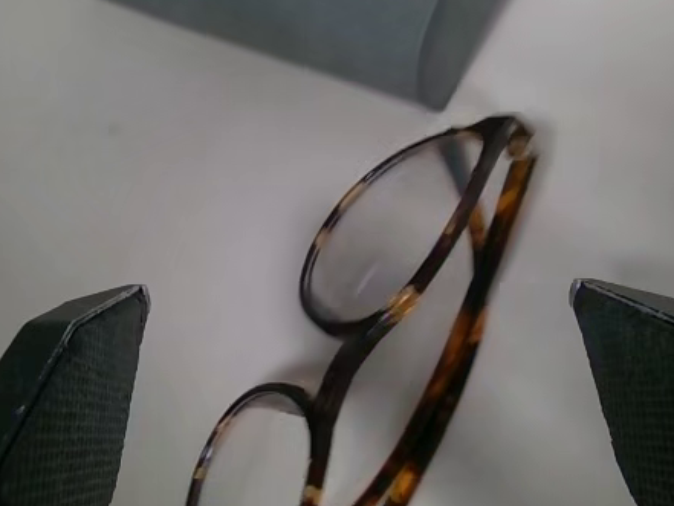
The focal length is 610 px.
**Is point <207, 442> less than 10 centimetres from the camera? Reply YES or NO.**
NO

**Depth-wise, which is further back, point <51, 418> or point <353, 136>?**
point <353, 136>

**depth of point <494, 162>
Round it.**
14 centimetres

**What's the depth of point <234, 375> in this frame? Round it.**
15 centimetres

**Can you estimate how far point <234, 375> is from point <324, 19>? Round it.**
9 centimetres

**Camera-to-point <324, 19> range? Round it.**
15 centimetres

**how far away is point <471, 150> from the camera in this shot
Round it.**
15 centimetres

